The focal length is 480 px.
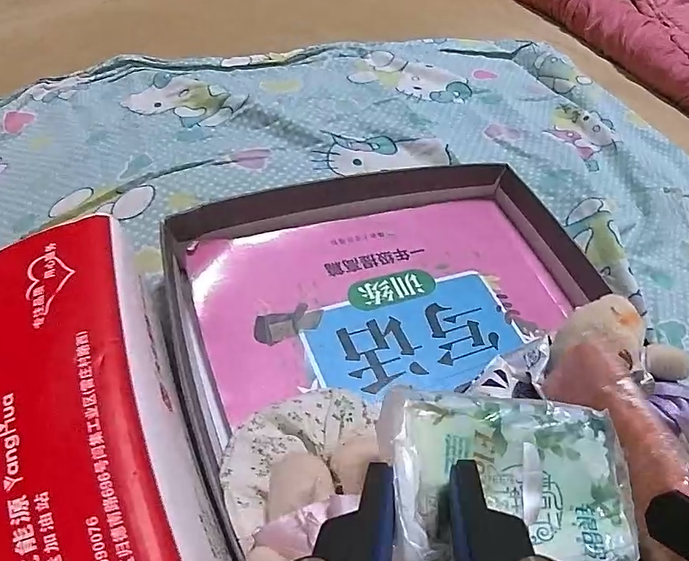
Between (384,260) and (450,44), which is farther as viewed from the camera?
(450,44)

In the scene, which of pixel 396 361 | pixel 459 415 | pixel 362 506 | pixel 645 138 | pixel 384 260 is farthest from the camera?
pixel 645 138

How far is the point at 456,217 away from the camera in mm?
310

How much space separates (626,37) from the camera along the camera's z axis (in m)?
0.574

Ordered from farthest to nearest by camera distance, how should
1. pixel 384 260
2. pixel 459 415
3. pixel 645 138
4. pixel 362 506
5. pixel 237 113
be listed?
pixel 645 138
pixel 237 113
pixel 384 260
pixel 459 415
pixel 362 506

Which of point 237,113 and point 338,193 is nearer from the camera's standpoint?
point 338,193

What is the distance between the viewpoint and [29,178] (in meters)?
0.329

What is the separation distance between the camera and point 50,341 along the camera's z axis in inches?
5.55

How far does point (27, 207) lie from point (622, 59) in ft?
2.505

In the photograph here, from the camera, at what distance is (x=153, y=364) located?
0.164 meters

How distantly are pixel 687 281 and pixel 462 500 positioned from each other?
32.0 centimetres

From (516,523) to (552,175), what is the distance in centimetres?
32.9

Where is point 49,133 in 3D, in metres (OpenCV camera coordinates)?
(-0.272, -0.142, 0.365)

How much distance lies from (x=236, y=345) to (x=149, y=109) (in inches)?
10.65

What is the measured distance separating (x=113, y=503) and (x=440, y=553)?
89 mm

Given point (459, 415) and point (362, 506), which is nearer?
point (362, 506)

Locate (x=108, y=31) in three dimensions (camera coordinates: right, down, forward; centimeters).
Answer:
(-31.5, -32.8, 50.9)

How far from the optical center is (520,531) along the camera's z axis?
80mm

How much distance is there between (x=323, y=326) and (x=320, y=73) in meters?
0.303

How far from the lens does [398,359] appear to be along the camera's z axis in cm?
23.7

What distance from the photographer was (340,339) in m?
0.242

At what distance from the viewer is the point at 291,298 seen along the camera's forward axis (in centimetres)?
25.4

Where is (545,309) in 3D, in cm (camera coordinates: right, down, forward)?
(12.0, 1.6, 27.1)
